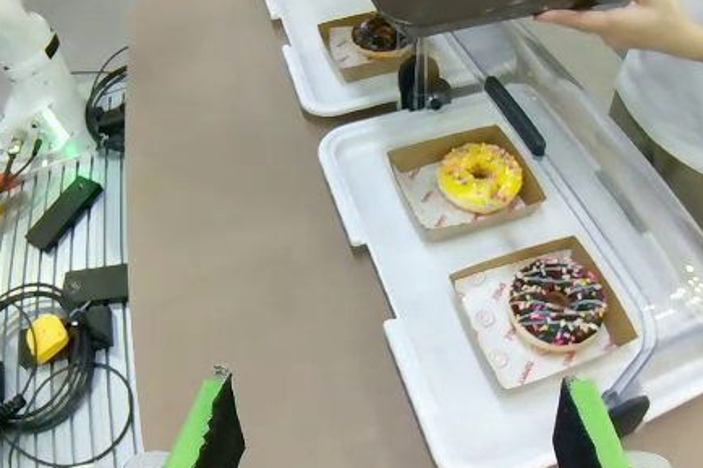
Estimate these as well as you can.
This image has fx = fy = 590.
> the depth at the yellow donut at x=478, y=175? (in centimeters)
65 cm
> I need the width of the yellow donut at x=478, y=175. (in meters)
0.09 m
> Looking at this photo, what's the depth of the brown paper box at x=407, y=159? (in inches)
27 in
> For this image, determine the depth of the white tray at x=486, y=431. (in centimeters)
49 cm
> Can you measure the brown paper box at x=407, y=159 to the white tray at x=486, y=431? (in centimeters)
33 cm
